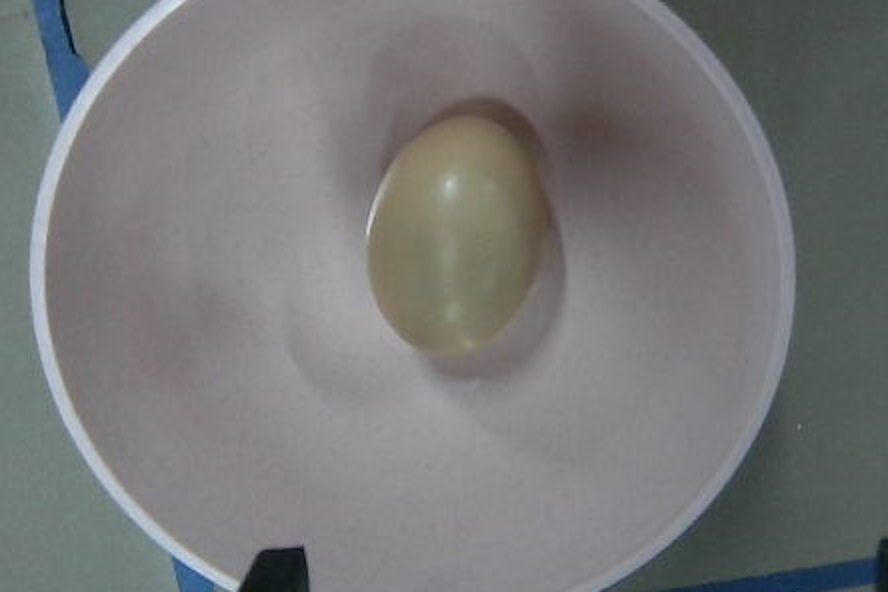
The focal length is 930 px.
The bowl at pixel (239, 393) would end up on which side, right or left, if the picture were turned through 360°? left
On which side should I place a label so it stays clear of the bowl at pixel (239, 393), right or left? right
